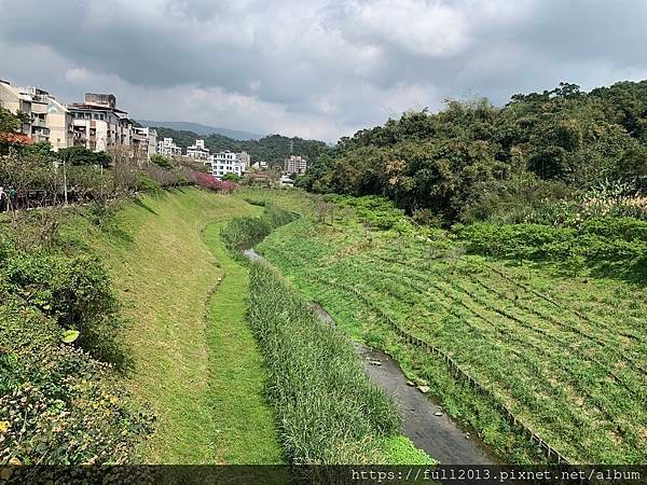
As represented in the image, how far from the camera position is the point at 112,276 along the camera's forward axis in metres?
19.9

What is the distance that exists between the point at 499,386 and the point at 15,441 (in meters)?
13.5

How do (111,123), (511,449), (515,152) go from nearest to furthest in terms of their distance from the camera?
1. (511,449)
2. (515,152)
3. (111,123)

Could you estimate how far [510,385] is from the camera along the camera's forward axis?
50.2ft

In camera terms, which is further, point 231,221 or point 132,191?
point 231,221

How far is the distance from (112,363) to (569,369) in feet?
44.4

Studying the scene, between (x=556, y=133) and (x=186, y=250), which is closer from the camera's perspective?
(x=186, y=250)

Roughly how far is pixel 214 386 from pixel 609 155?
1616 inches

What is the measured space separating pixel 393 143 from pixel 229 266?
2010 inches

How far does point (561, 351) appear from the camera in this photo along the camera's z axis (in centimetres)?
1636

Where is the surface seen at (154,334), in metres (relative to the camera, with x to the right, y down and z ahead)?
(-5.95, 3.25, 17.17)

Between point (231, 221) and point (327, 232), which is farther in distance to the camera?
point (231, 221)

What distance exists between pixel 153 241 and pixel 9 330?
20.5 meters

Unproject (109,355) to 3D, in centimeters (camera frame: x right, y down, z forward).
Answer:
(-591, 311, 1345)

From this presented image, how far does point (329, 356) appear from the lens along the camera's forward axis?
658 inches

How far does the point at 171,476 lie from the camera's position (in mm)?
10070

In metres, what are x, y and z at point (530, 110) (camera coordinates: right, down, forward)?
(25.82, -16.52, 60.91)

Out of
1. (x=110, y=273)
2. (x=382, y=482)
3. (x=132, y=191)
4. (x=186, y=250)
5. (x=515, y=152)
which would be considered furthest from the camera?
(x=515, y=152)

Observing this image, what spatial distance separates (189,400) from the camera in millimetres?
13906

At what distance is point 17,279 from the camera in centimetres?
1179

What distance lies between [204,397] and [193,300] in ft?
31.3

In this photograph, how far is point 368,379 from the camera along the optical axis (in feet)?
50.1

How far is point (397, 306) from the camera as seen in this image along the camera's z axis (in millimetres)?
24078
